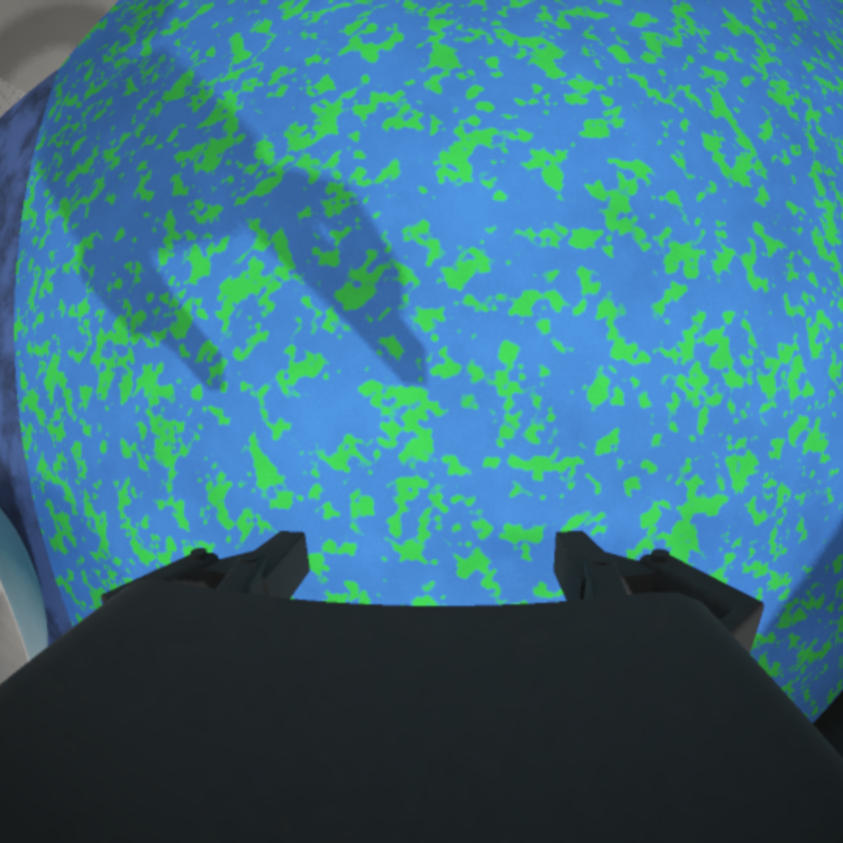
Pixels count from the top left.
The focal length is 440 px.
How far forward is the spot at pixel (617, 24), measured from the fingertips along where the gripper points in mm?
Answer: 54 millimetres.
What two moves in the plane normal to the approach direction would put the TCP in line with the bowl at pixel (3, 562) in mm?
Answer: 226 millimetres to the left and 36 millimetres down in the end effector's frame.
Which is nearer to the fingertips of the gripper, the spot at pixel (372, 565) or the spot at pixel (676, 255)?
Answer: The spot at pixel (372, 565) — that one's closer.
Shift needed to aim at the spot at pixel (617, 24), excluding any forward motion in mm?
Answer: Move 85 millimetres to the right and 225 millimetres up to align with the spot at pixel (617, 24).
